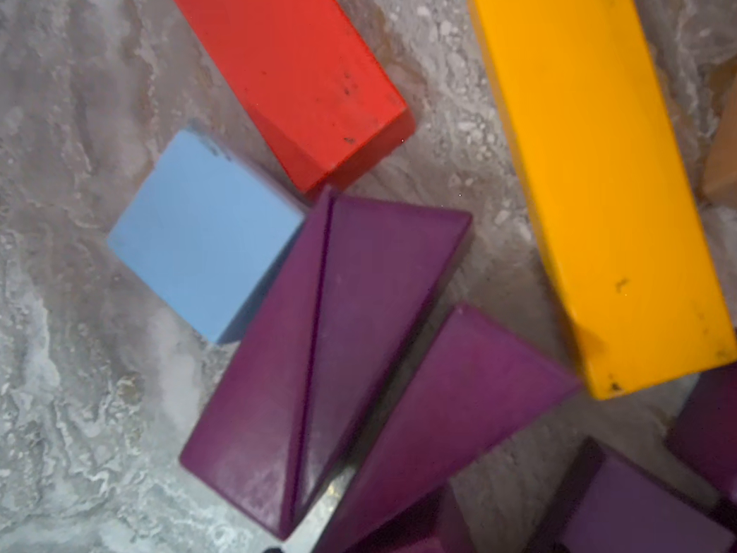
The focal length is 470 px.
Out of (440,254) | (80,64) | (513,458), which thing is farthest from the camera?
(80,64)

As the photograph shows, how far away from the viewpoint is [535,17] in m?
0.098

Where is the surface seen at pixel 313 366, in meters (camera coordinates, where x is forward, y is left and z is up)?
(0.090, 0.010, -0.016)

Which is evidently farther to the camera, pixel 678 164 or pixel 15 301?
pixel 15 301

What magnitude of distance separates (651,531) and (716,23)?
0.103 m

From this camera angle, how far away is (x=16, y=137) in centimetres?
14.1

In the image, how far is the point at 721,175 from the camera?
91 millimetres

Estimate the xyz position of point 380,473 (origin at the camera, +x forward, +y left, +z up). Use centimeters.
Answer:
(8.6, -0.3, -3.4)

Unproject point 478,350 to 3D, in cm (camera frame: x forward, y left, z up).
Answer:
(8.3, -2.0, -1.3)

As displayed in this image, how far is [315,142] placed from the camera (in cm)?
10.6

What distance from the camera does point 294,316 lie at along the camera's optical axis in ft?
0.296

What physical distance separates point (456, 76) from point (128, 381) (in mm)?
111

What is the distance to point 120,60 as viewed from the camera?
0.443 ft

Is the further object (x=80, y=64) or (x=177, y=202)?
(x=80, y=64)

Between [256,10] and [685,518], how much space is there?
13.4cm

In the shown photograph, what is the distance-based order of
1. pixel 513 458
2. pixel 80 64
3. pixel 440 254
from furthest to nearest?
pixel 80 64
pixel 513 458
pixel 440 254

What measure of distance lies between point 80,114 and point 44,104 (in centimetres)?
1.1

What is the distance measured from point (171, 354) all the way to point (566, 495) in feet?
0.337

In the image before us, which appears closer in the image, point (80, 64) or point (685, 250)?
point (685, 250)

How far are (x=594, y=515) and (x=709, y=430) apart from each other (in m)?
0.028

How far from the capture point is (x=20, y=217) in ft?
0.458

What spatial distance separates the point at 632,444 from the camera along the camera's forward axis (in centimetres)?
10.4

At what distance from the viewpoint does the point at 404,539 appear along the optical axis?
0.289 ft
